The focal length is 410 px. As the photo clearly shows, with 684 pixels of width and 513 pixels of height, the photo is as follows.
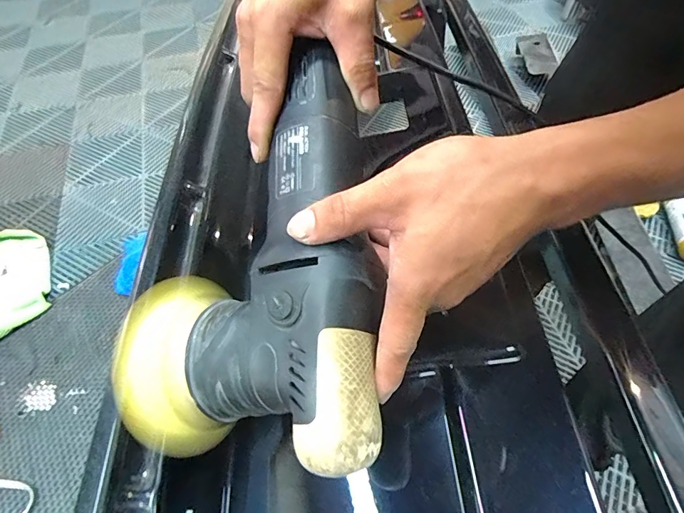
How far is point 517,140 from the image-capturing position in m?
0.197

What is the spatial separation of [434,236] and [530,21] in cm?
168.7

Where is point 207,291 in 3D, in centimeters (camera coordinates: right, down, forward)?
(-9.4, 2.4, 29.0)

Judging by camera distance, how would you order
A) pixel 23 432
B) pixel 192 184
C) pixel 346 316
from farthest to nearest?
pixel 23 432, pixel 192 184, pixel 346 316

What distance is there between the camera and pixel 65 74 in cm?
127.7

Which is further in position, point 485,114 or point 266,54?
point 485,114

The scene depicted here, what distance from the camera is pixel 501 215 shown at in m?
0.196

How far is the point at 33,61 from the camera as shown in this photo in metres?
1.307

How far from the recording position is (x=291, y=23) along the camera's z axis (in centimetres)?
25.3

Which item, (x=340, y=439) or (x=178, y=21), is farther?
(x=178, y=21)

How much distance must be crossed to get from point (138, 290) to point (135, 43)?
55.66 inches

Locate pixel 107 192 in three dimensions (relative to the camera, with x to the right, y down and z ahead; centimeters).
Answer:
(-57.8, -15.9, 102.1)

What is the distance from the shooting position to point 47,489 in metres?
0.651

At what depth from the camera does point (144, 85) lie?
127.2cm

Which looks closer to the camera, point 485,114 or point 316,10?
point 316,10

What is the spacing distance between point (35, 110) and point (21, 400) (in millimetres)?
867

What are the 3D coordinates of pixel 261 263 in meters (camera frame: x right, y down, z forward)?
(-0.047, 0.004, 0.243)

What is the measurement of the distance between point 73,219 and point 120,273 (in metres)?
0.222

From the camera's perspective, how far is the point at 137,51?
1.375 meters

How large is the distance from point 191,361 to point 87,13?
175.7cm

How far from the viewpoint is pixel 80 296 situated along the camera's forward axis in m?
0.852

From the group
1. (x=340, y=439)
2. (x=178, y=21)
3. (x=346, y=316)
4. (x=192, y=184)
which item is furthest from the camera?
(x=178, y=21)
